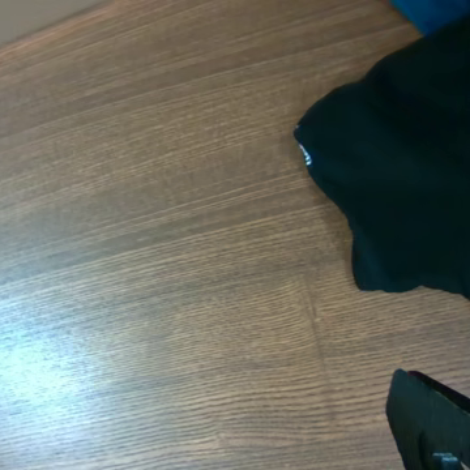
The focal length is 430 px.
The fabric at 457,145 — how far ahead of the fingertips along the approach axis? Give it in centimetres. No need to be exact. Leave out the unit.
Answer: 19
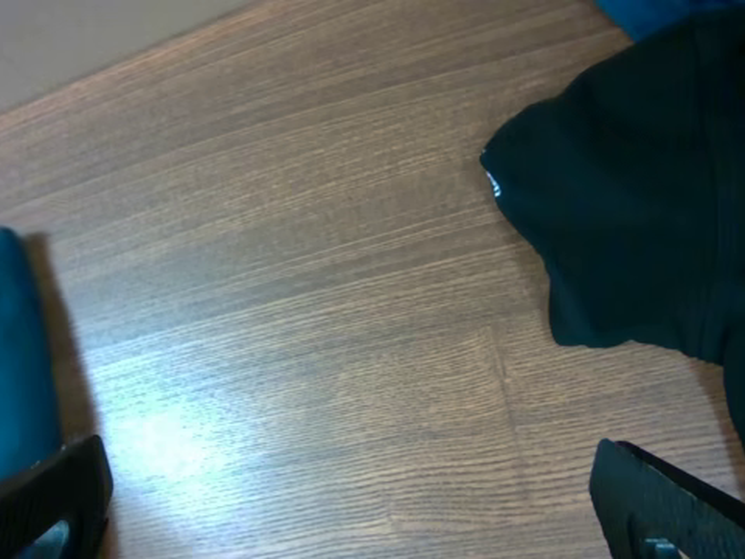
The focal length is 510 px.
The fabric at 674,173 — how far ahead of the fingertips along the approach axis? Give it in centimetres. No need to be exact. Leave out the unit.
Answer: 19
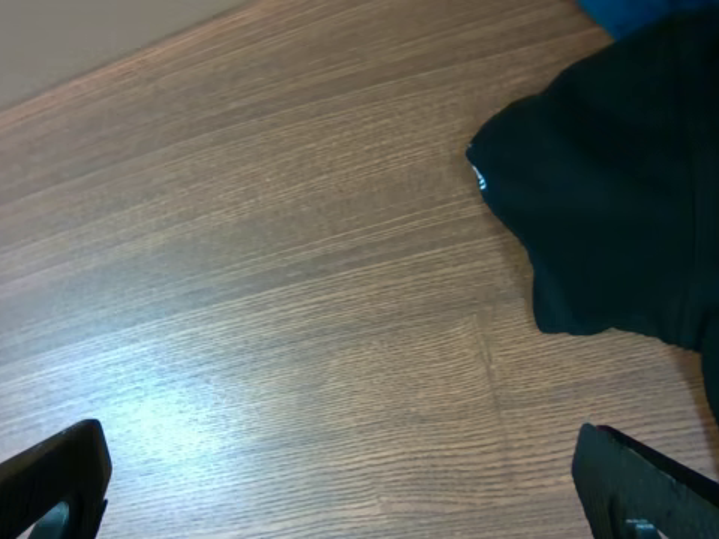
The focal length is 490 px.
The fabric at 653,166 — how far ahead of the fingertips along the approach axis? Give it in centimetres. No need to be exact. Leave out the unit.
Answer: 19
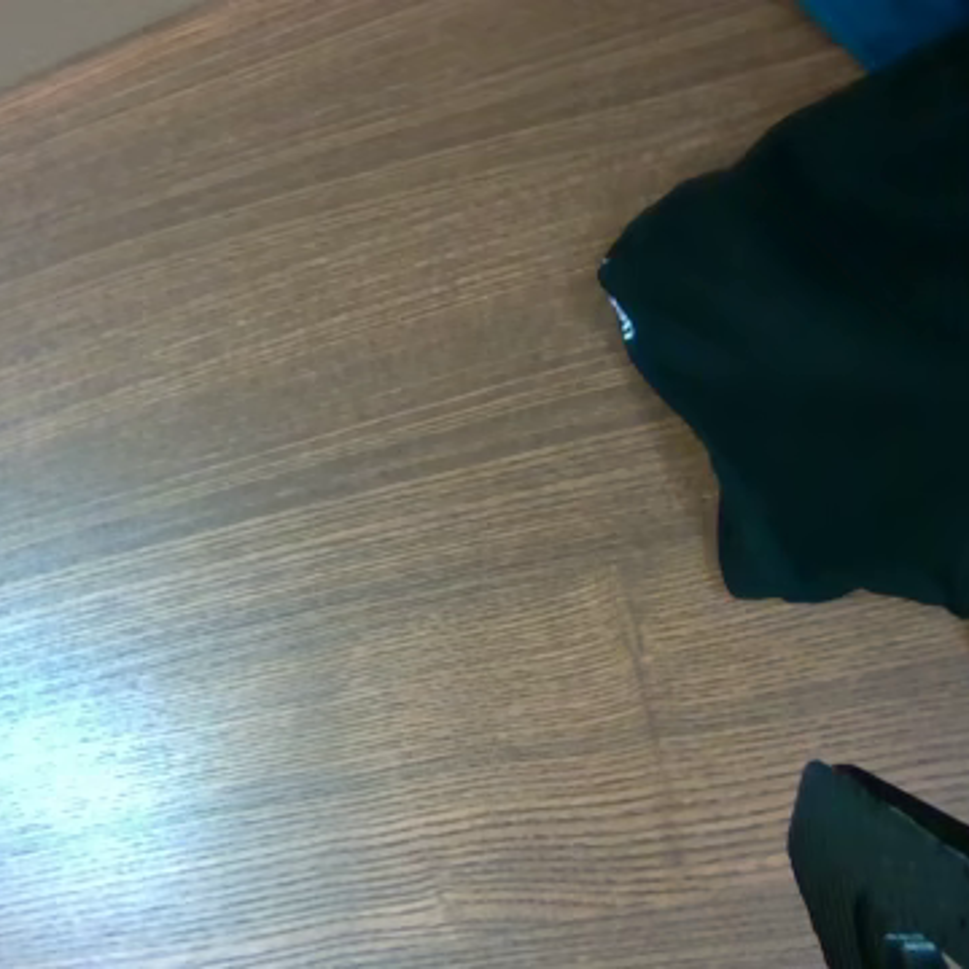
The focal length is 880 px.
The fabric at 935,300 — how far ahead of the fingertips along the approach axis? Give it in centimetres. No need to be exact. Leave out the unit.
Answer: 19
